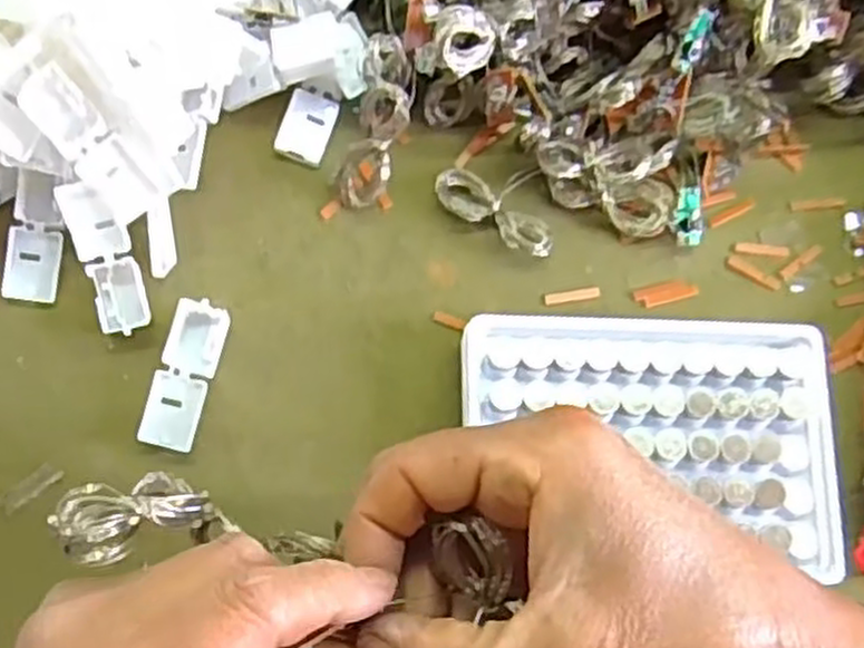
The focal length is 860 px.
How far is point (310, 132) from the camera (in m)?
0.342
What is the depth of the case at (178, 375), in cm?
31.9
